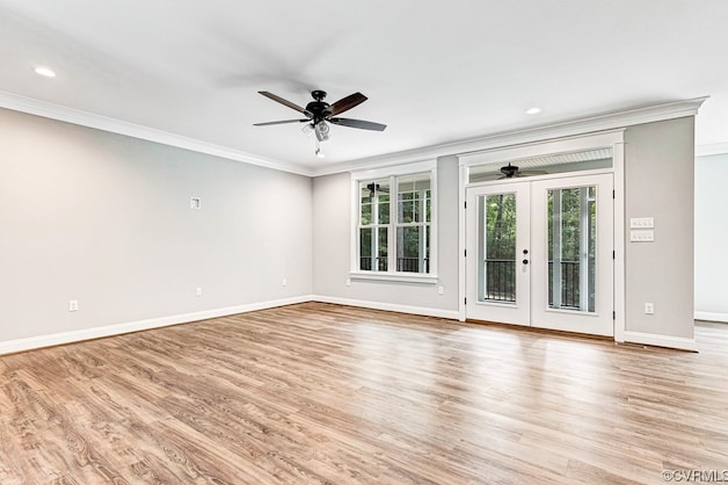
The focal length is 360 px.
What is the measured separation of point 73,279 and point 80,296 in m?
0.22

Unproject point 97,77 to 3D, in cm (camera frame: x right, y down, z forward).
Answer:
(-247, -153, 332)

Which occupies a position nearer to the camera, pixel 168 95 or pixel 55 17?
pixel 55 17

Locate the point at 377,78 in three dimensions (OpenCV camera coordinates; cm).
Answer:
(12, -154, 336)

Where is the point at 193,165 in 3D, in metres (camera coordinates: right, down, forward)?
(-2.59, -1.17, 5.44)

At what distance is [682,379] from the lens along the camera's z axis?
10.1 ft

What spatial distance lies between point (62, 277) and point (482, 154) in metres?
5.67

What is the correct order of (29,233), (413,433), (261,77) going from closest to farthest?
(413,433)
(261,77)
(29,233)

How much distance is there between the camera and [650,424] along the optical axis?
2.29m

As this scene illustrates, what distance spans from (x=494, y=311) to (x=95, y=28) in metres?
5.32

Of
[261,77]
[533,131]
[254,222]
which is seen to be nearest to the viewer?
[261,77]

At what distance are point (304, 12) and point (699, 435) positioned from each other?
362cm

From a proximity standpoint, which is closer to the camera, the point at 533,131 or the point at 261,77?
the point at 261,77

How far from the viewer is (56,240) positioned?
411 centimetres

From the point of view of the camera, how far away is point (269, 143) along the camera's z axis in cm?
549

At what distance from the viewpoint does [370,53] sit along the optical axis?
2924mm

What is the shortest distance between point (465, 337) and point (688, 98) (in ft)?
11.6

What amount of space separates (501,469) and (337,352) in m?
2.26

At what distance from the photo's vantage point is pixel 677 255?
4.01m

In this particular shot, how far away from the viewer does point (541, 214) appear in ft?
16.0

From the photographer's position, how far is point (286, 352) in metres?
3.86

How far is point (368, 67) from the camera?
315 cm

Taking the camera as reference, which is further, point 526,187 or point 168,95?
point 526,187
